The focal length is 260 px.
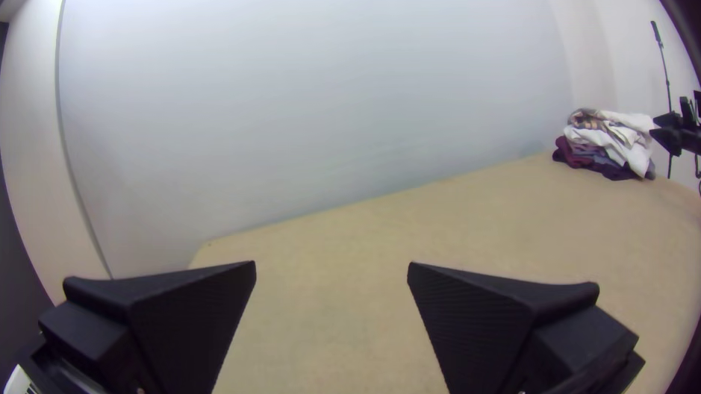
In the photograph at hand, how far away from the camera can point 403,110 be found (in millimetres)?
595

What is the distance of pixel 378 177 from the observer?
62.4cm

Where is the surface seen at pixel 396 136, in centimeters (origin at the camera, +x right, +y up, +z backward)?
(11.3, 14.8, -60.8)

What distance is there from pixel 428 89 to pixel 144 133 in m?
0.70

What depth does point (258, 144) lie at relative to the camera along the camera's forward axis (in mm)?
530

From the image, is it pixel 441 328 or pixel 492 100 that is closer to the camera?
pixel 441 328

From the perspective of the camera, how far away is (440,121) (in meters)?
0.63

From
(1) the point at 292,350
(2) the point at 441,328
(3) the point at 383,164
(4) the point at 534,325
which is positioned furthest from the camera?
(3) the point at 383,164

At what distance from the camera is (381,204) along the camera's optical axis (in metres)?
0.48

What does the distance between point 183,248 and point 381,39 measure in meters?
0.71

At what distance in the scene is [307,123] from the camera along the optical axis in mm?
547

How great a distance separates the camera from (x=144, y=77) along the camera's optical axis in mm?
406

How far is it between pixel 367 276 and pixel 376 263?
0.084ft

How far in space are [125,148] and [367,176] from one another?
0.61 metres

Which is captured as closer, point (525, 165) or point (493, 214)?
point (493, 214)

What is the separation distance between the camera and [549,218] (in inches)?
12.44

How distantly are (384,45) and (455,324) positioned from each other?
2.020ft

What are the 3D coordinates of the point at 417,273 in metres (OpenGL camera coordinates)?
(0.028, -0.031, -0.101)

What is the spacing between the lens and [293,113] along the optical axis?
0.53m

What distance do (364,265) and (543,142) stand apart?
0.89 m

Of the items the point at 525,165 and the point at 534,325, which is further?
the point at 525,165

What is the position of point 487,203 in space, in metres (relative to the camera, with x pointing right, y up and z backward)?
(0.240, -0.010, -0.405)

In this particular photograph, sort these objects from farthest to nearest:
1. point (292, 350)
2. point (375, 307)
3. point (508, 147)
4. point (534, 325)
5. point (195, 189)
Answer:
point (508, 147) → point (195, 189) → point (375, 307) → point (292, 350) → point (534, 325)
